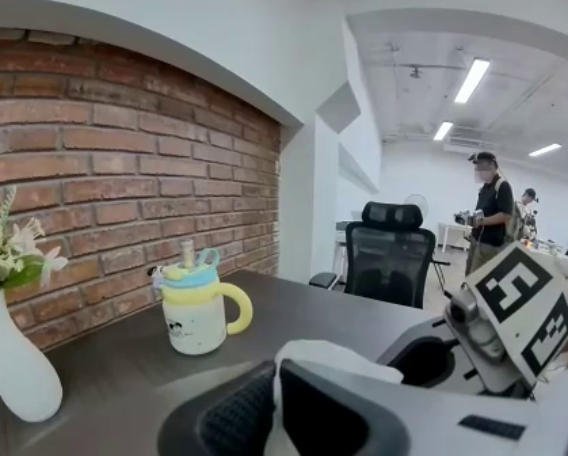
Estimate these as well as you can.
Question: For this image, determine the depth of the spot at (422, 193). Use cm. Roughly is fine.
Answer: 489

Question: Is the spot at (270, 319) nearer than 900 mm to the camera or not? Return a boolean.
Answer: True

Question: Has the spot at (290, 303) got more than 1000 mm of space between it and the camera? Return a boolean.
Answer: False

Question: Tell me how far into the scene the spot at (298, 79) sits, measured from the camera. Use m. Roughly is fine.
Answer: 0.91

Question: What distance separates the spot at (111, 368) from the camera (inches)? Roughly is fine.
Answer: 10

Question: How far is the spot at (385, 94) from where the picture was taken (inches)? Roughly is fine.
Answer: 135

